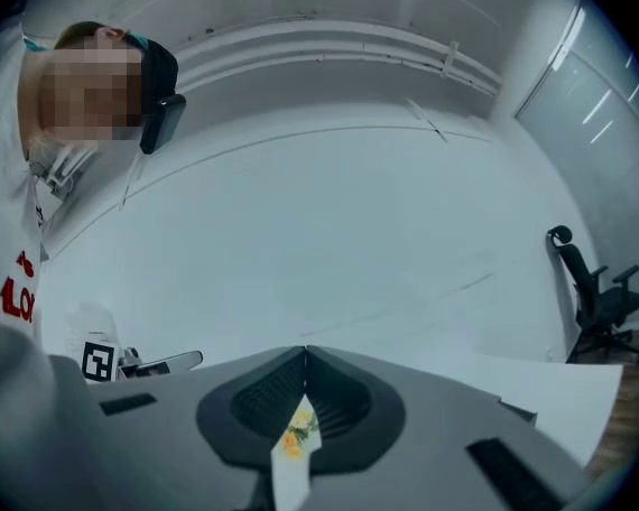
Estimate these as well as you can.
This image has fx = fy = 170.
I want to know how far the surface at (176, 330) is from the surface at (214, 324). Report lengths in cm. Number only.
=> 20.1
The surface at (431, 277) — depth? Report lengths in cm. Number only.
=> 61.9
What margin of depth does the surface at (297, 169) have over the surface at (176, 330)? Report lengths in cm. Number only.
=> 26.3
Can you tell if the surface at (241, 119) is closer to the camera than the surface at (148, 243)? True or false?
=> false
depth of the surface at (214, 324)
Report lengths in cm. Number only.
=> 54.9
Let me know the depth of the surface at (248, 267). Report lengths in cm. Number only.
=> 62.7
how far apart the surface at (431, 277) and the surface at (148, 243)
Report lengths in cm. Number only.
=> 137.1
